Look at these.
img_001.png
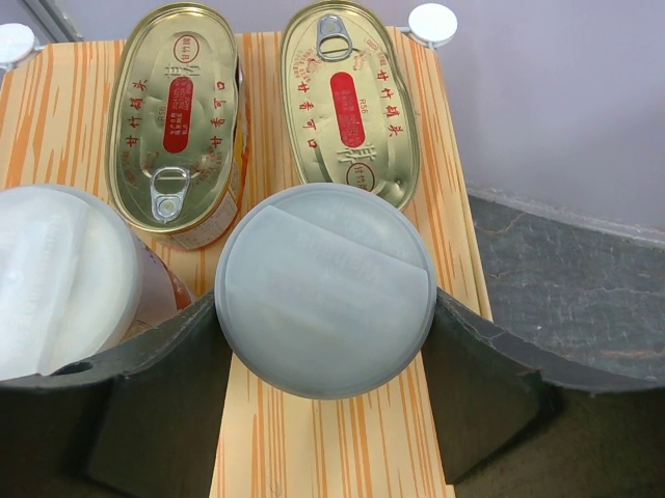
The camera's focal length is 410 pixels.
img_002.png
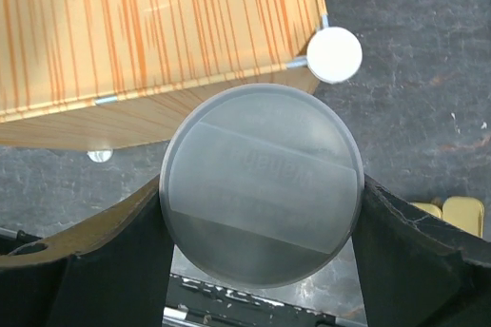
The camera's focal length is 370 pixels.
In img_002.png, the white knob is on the right.
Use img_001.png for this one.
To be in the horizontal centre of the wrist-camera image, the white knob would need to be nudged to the right.
